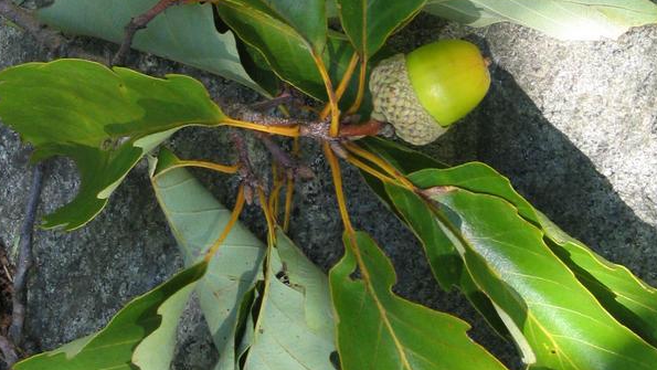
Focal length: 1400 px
1. What size is the acorn at (428, 88) along its longest edge?
(A) 9 mm
(B) 57 mm
(C) 17 mm
(D) 31 mm
D
2. Tell me which of the acorn at (428, 88) and the twig at (25, 256) is more distant from the lens.
(A) the acorn
(B) the twig
B
3. I'm about to grab the acorn at (428, 88). How wide is it, in millimeters? A rough figure will do.
21 mm.
4. I'm about to grab the twig at (25, 256). How wide is it, in millimeters? A rough figure will do.
3 mm.
